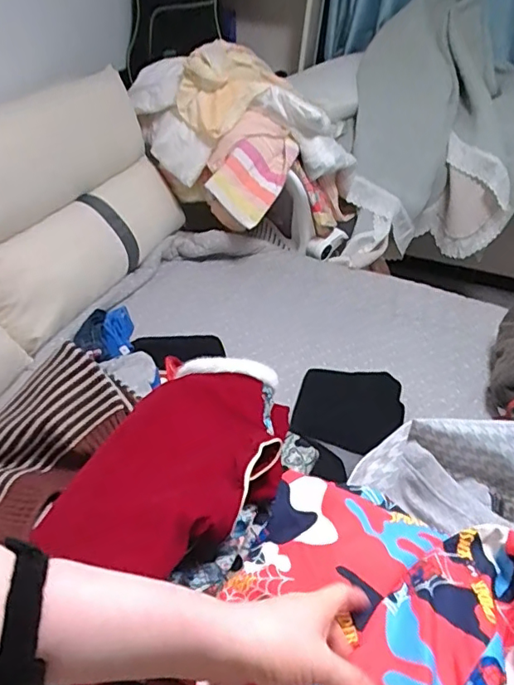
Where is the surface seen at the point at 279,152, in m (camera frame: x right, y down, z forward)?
(0.072, -0.598, 1.692)

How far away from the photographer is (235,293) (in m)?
1.75

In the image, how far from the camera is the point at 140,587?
34.6 centimetres

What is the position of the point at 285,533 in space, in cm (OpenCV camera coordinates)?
(2.8, 18.8, 52.9)

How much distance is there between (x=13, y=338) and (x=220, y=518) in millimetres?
1087

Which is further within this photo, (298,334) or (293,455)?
(298,334)

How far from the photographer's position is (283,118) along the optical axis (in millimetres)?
1735

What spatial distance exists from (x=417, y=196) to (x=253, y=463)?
1.75 meters

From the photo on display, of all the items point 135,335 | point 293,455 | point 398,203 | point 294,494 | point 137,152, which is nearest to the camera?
point 294,494

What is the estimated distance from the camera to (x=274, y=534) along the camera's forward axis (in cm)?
52.9

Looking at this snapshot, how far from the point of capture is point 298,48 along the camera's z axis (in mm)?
2153

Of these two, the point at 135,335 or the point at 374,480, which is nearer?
the point at 374,480

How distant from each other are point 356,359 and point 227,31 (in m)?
1.38

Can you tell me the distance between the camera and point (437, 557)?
1.596 feet

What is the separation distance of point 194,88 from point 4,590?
163.2 cm

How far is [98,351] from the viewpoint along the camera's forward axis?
1180 millimetres

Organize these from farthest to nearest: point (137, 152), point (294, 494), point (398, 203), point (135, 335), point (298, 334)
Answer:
point (398, 203) > point (137, 152) > point (298, 334) > point (135, 335) > point (294, 494)

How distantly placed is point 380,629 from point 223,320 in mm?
1248

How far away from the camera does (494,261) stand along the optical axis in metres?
2.36

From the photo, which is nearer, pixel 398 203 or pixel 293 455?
pixel 293 455

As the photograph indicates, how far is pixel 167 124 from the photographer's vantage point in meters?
1.81

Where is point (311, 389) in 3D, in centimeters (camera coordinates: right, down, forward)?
(14.5, 12.5, 144.1)

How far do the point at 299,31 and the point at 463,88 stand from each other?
680 mm
